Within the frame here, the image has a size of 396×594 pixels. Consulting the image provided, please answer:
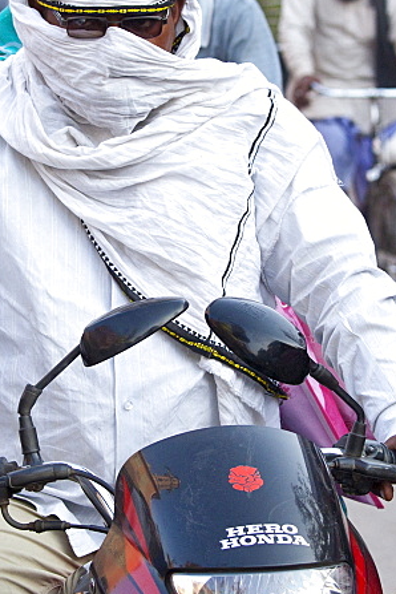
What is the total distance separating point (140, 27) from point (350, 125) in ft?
18.5

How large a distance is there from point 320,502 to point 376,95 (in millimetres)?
6172

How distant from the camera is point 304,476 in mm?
1912

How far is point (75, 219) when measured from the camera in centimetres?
242

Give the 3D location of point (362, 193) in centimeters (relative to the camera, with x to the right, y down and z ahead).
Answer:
(77, -48, 814)

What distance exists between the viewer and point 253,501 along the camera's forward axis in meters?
1.85

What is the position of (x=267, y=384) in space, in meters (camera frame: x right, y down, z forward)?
(0.09, 0.12, 2.35)

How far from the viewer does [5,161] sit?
246 cm

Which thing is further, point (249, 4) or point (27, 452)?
point (249, 4)

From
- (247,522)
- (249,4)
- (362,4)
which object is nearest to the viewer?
(247,522)

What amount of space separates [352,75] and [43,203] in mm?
5954

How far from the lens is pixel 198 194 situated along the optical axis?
246 cm

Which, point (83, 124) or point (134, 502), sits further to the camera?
point (83, 124)

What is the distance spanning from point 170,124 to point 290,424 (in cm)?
46

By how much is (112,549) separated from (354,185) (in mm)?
6321

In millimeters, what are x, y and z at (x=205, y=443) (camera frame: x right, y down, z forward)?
(8, 163, 1928)

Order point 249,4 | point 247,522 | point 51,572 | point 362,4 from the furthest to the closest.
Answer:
1. point 362,4
2. point 249,4
3. point 51,572
4. point 247,522

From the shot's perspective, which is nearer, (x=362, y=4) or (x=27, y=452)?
(x=27, y=452)

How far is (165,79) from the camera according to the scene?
8.08 ft

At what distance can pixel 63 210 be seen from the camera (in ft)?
7.97

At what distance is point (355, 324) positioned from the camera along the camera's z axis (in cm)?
240

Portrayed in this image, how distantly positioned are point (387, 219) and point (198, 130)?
5.42m

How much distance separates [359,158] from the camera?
8116 mm
